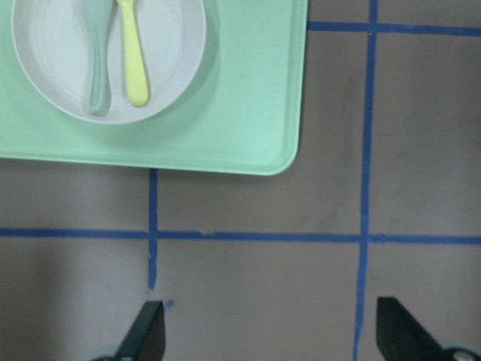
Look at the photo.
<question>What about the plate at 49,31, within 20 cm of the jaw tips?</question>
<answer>No</answer>
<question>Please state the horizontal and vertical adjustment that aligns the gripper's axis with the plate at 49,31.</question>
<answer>22.5 cm left and 19.8 cm up</answer>
